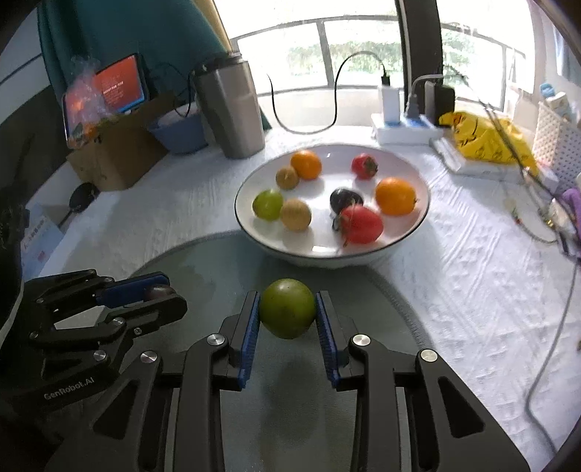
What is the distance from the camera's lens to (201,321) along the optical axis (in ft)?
0.511

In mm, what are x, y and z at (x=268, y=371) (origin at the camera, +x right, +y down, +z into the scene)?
(-13, 85, 123)

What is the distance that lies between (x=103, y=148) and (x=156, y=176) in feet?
0.419

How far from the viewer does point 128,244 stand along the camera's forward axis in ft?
0.804

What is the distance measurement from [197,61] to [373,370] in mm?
498

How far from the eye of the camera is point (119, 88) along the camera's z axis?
13.25 inches

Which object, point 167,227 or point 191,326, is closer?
point 191,326

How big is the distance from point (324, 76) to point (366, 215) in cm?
182.9

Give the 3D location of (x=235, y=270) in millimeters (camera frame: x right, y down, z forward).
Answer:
(-46, 29, 185)

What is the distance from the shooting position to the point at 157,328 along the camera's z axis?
10.9 cm

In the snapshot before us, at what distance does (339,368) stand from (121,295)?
14.7 cm

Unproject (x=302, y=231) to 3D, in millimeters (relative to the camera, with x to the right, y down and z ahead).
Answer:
(10, -4, 192)

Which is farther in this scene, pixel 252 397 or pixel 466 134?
pixel 466 134

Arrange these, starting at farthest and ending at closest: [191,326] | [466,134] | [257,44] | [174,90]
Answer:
[257,44] → [174,90] → [466,134] → [191,326]

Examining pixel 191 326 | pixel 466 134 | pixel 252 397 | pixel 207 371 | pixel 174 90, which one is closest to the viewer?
pixel 207 371

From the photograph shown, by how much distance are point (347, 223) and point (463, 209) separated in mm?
138

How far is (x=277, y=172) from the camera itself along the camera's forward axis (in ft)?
0.772

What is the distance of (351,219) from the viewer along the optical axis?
157 millimetres

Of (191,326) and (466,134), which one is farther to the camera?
(466,134)

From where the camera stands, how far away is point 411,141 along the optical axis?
0.279 metres

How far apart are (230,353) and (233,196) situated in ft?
0.724

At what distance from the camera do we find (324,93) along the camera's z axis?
5.049 feet

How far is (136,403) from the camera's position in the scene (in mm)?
41
